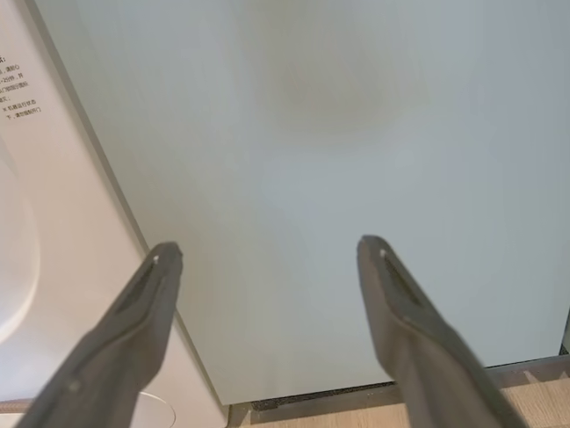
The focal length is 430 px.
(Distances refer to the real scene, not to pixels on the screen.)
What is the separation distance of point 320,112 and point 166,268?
0.27 m

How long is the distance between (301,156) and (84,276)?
24.9 cm

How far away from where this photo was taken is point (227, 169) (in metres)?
0.36

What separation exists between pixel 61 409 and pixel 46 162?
33.8 centimetres

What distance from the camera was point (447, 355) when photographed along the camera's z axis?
7.6 centimetres

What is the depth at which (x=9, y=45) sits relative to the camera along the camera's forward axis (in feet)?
0.96

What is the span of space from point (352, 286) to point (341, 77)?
218 mm

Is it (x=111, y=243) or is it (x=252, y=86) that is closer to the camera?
(x=252, y=86)

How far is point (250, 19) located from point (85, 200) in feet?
0.70

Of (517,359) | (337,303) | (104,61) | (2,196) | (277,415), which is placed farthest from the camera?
(277,415)

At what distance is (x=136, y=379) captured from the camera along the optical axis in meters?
0.08

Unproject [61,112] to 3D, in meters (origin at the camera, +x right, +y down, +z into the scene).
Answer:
(-0.176, -0.079, 0.325)

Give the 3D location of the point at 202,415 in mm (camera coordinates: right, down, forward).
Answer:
(-110, 268, 568)

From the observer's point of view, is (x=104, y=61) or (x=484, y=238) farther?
(x=484, y=238)

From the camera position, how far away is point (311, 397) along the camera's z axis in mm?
574

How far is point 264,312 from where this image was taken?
46.0 cm

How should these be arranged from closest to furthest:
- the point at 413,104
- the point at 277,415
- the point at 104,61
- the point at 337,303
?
the point at 104,61
the point at 413,104
the point at 337,303
the point at 277,415

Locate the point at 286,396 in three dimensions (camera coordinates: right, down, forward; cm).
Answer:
(0.2, 24.1, 56.7)

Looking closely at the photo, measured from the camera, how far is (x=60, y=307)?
0.44 meters

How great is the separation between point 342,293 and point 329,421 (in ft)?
0.84

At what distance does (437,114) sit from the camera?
346mm

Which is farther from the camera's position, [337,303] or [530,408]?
[530,408]

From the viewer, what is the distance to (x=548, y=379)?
1.960ft
